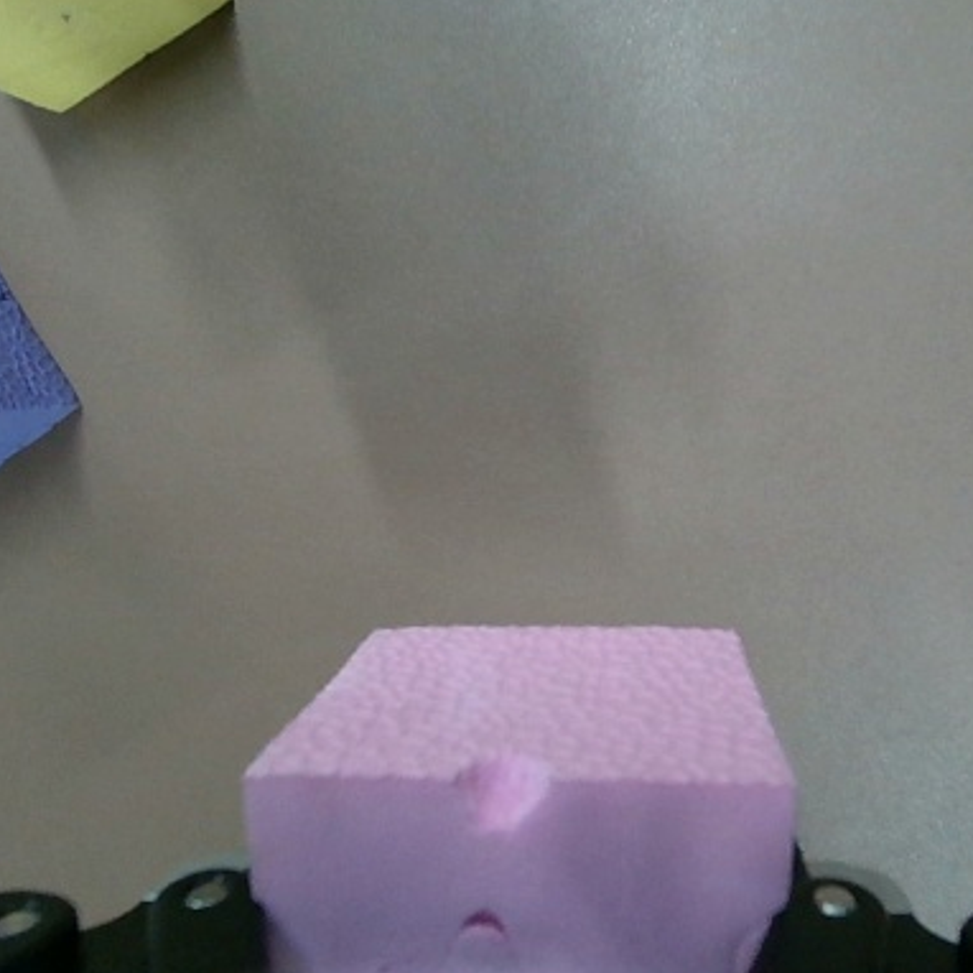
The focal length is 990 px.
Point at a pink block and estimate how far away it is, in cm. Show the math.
Position in the image: (525, 829)
Edge pixels: (250, 846), (790, 846)
Span in the image = 790 - 250 = 540 px
Actual span ≈ 5.7 cm
Distance from the camera = focal length · actual span / span in the image = 990 · 5.7 / 540 = 10.4 cm
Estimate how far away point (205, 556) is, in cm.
29.5
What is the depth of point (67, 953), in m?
0.100
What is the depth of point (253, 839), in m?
0.103
